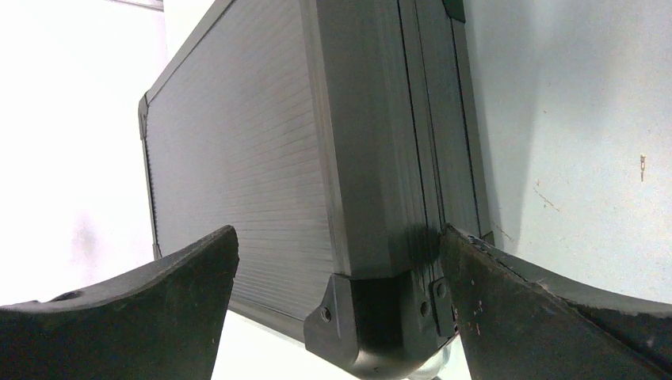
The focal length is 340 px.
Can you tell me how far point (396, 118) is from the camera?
12.6cm

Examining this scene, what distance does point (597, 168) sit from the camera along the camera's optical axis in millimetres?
150

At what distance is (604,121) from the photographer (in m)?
0.146

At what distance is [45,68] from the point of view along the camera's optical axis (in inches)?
20.39

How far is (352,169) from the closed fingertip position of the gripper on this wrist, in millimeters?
37

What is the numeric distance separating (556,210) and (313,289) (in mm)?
123

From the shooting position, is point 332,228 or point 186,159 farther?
point 186,159

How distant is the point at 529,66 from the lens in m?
0.166

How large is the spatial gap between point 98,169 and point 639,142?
696 mm

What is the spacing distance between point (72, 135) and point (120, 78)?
12.3 centimetres

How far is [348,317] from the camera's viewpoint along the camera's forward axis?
12.4 centimetres

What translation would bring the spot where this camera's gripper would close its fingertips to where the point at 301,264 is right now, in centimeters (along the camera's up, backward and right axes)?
(-1.7, -1.3, -1.7)

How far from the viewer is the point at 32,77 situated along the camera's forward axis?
0.509m

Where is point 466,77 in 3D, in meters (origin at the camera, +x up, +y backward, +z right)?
(0.058, -0.174, 0.065)

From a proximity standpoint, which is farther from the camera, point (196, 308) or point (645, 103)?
point (645, 103)

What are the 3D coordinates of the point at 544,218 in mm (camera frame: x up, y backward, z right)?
(-14, -169, 103)

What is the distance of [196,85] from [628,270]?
0.875ft

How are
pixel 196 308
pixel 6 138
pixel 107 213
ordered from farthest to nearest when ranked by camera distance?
pixel 107 213 → pixel 6 138 → pixel 196 308

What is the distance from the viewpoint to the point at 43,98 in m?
0.521

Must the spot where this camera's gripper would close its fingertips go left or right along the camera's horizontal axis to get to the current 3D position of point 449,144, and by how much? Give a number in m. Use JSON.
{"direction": "right", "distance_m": 0.051}

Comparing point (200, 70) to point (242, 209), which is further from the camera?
point (200, 70)

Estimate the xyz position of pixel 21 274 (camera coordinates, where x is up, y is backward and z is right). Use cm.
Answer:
(-13.0, -53.1, -50.0)

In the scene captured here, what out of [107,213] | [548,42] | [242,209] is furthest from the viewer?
[107,213]

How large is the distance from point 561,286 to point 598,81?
0.374ft

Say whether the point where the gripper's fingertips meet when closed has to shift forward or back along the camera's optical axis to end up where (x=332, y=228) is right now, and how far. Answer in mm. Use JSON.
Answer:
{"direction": "back", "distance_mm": 19}

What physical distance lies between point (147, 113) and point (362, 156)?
1.012ft

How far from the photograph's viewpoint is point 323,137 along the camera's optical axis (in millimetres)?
129
